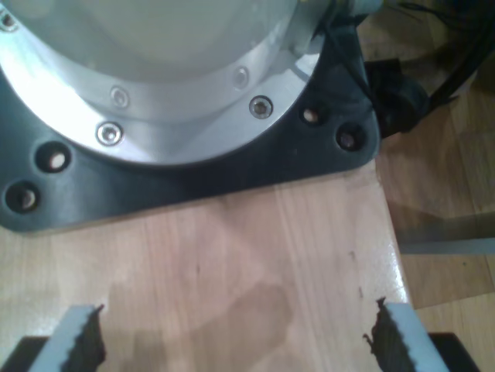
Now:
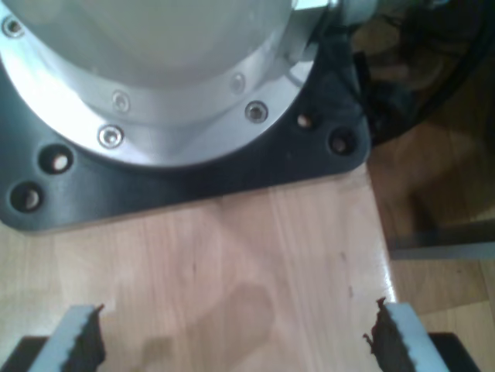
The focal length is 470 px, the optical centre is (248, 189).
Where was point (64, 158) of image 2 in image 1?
[62, 156]
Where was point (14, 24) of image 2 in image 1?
[7, 18]
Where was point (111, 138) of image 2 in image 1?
[110, 135]
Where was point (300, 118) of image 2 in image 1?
[306, 113]
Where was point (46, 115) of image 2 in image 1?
[41, 112]
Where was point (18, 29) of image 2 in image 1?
[12, 23]
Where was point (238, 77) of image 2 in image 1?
[242, 70]
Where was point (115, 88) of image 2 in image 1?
[113, 84]
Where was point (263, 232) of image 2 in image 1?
[268, 232]
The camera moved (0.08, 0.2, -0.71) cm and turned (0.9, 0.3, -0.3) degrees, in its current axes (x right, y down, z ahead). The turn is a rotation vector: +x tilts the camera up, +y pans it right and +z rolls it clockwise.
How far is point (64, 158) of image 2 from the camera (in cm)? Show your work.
Same point in image 1: (62, 156)
Lens distortion: small
With the camera's turn undone = (62, 156) rotated by (-0.9, -0.3, 0.3) degrees = (59, 162)
Shift in x = 59 - 64 = -5 px, too small to triangulate
Estimated depth: about 18.1 cm
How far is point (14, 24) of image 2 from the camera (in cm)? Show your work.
Same point in image 1: (7, 18)
Lens distortion: small
With the camera's turn undone = (7, 18) rotated by (-0.9, -0.3, 0.3) degrees = (6, 25)
Shift in x = 6 - 14 = -8 px, too small to triangulate
Estimated depth: about 17.2 cm
